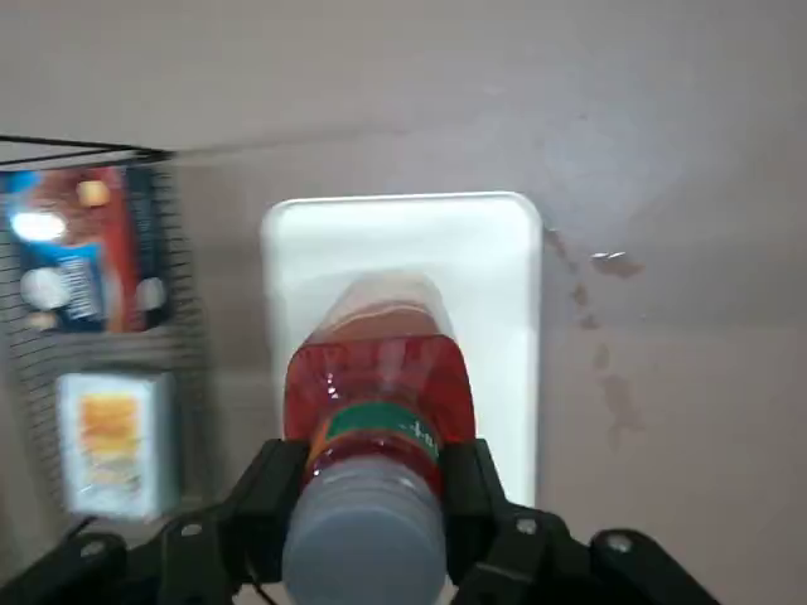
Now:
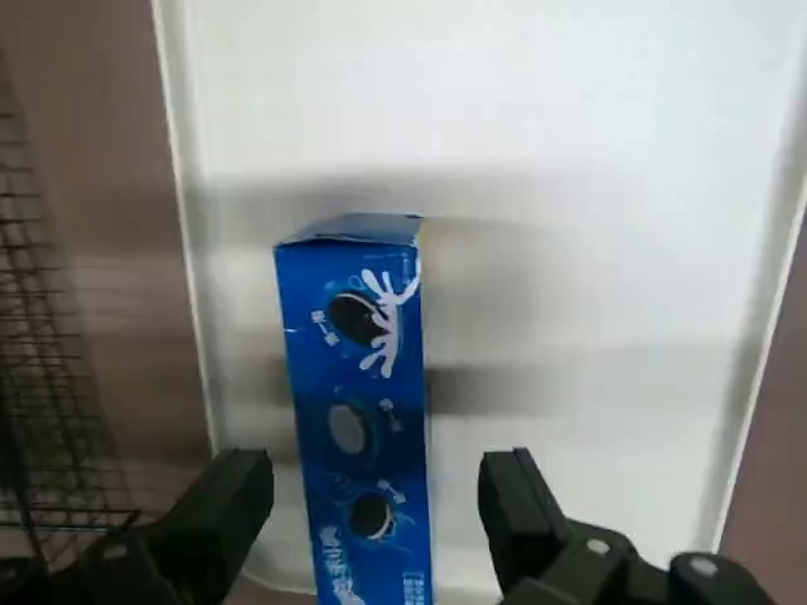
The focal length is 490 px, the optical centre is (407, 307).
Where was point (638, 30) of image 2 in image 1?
[456, 279]
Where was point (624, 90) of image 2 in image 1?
[454, 301]
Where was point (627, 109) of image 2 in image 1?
[456, 309]
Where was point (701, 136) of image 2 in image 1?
[488, 319]
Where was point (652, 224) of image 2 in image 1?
[473, 355]
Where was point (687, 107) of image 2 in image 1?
[480, 308]
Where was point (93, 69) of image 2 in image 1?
[221, 295]
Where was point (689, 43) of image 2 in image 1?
[476, 284]
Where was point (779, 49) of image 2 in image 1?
[511, 287]
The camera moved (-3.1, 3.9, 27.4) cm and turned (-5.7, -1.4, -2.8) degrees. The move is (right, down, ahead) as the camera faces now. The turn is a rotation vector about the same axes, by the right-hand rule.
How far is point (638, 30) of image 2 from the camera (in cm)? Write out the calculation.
In image 1: (456, 279)
Lens distortion: small
With the camera's turn undone = (456, 279) rotated by (5.7, 1.4, 2.8) degrees = (471, 232)
Parallax in y = 232 - 30 = 202 px
Pixels from centre = 232 - 307 = -75 px
Depth = (focal length · move down - pixels from centre · move ahead) / parallax = (490 · 3.9 - (-75) · 27.4) / 202 = (1911 - (-2055)) / 202 = 3966 / 202 = 19.6 cm
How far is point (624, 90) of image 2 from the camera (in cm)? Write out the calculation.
In image 1: (454, 301)
Lens distortion: small
With the camera's turn undone = (454, 301) rotated by (5.7, 1.4, 2.8) degrees = (468, 255)
Parallax in y = 255 - 90 = 165 px
Pixels from centre = 255 - 307 = -52 px
Depth = (focal length · move down - pixels from centre · move ahead) / parallax = (490 · 3.9 - (-52) · 27.4) / 165 = (1911 - (-1424.8)) / 165 = 3335.8 / 165 = 20.2 cm
